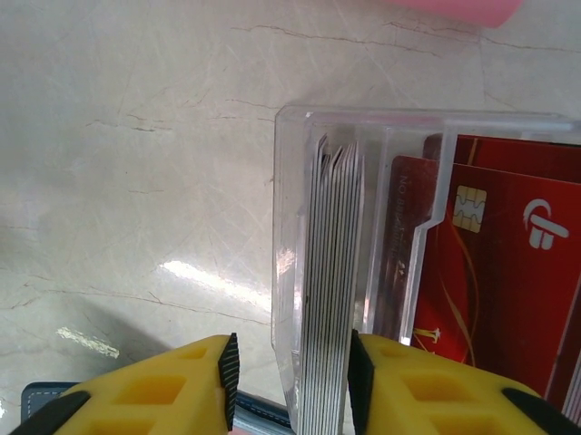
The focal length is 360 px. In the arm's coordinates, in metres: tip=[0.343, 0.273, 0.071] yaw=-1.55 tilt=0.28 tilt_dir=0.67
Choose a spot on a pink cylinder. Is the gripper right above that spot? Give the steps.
Pink cylinder: pixel (477, 15)
Spot straight below the gripper: (291, 353)
Error right in the picture: about 0.049 m
Error up in the picture: about 0.088 m
Picture right, in the arm's axes = (cos(yaw), sin(yaw)) = (cos(-1.55), sin(-1.55)) = (0.021, -1.000)
Picture up, in the arm's axes = (-sin(yaw), cos(yaw)) = (1.000, 0.021)
Move = error right * picture right + error up * picture up = 0.049 * (0.021, -1.000) + 0.088 * (1.000, 0.021) = (0.089, -0.047) m
New position = tip + move = (0.343, 0.273) + (0.089, -0.047) = (0.432, 0.226) m
Length of the move = sqrt(0.089^2 + (-0.047)^2) = 0.101 m
Lined up (within 0.02 m)? 0.101 >= 0.02, so no
